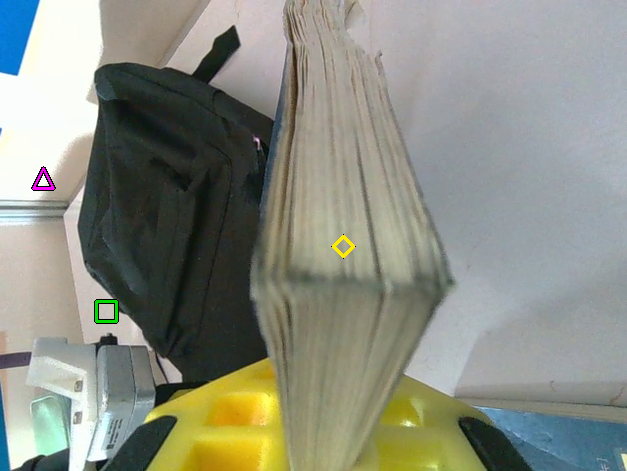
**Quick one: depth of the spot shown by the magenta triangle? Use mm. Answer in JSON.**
{"value_mm": 722}

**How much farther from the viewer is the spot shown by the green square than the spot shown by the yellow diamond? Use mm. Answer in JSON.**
{"value_mm": 620}

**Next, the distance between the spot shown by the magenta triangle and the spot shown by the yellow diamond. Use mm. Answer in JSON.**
{"value_mm": 854}

